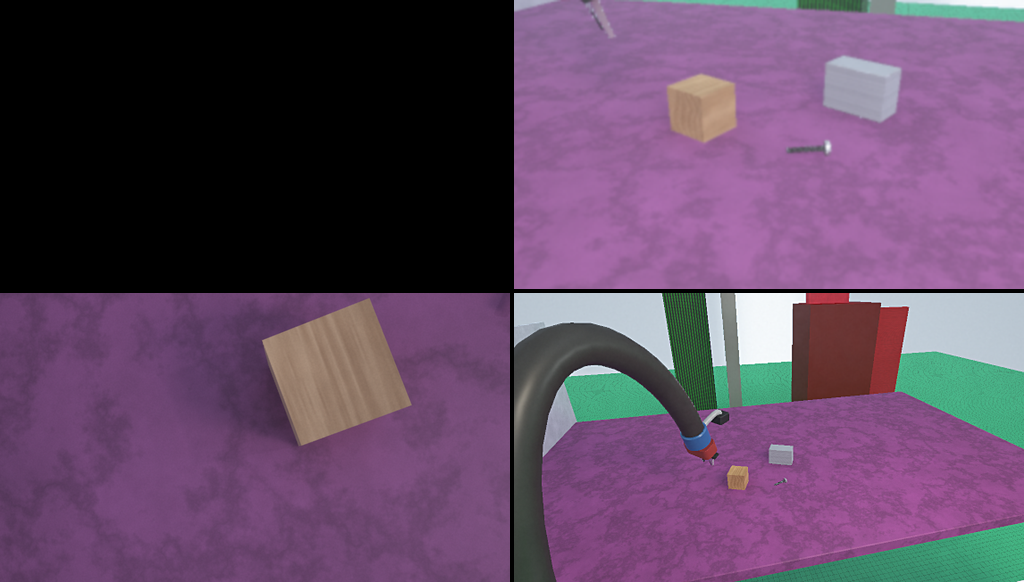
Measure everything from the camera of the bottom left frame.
How far into the scene is the spot at pixel [174, 434], counting from the camera, in cm? Leave out the unit.
21.0
Depth of the spot at pixel [274, 354] from the viewer, in cm? Leave out the unit.
15.8
distance from the cube at [334, 372] to the spot at pixel [325, 385], in cm? Leave out the unit.
0.7
